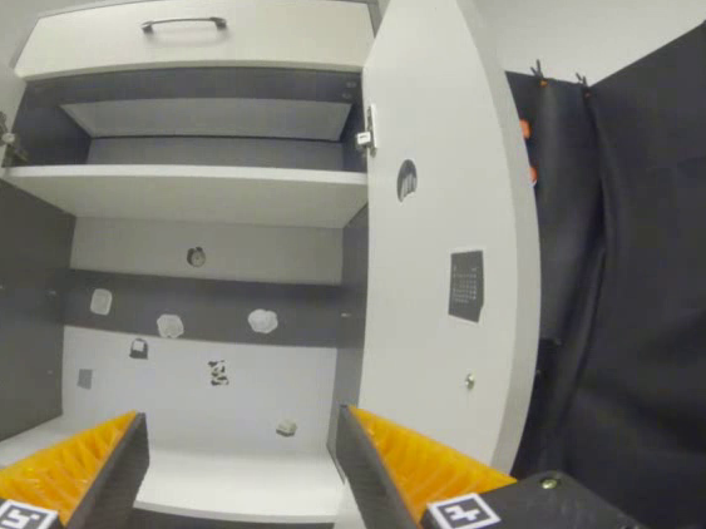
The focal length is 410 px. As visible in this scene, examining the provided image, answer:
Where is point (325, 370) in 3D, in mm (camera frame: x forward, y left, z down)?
(649, 39, 199)

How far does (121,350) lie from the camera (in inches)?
22.74

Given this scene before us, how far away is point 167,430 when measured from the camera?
0.578 metres

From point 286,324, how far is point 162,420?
0.287 metres

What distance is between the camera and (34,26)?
36.2cm

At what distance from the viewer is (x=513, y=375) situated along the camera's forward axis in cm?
15.5

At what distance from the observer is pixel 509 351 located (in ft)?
0.522

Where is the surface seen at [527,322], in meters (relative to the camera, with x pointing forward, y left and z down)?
(0.158, -0.075, 0.027)

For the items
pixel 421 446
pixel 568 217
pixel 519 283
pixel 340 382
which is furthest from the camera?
pixel 568 217

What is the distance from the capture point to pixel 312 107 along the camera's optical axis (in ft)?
1.767

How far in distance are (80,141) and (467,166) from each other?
0.664 metres

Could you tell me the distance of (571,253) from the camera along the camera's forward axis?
92.1 centimetres

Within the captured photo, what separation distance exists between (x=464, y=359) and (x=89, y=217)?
662 millimetres

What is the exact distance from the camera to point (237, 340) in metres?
0.626

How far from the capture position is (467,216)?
209mm

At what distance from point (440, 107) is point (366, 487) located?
232 millimetres

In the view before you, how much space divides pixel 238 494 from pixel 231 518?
5.8 cm

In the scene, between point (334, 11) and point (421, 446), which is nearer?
point (421, 446)

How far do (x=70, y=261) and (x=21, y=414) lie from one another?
1.045 ft

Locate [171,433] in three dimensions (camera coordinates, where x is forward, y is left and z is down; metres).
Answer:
(0.579, 0.287, 0.334)

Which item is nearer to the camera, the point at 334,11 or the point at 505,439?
the point at 505,439

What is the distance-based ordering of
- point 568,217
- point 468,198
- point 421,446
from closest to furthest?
point 421,446, point 468,198, point 568,217

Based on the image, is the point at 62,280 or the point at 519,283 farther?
the point at 62,280
